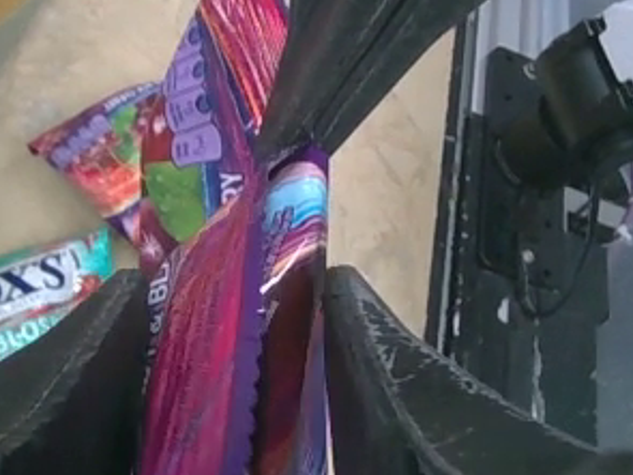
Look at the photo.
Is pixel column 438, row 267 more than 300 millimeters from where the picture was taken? yes
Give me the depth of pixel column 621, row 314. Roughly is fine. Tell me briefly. Looks like 634 millimeters.
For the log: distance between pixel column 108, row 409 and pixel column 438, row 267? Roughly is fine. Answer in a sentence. I'd say 498 millimeters.
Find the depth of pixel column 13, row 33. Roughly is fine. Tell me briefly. 448 millimeters or so.
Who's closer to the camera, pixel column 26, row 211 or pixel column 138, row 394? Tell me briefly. Should be pixel column 138, row 394.
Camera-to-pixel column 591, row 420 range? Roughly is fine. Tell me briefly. Looks like 588 millimeters.
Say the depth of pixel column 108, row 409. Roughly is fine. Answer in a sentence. It's about 109 millimeters away.
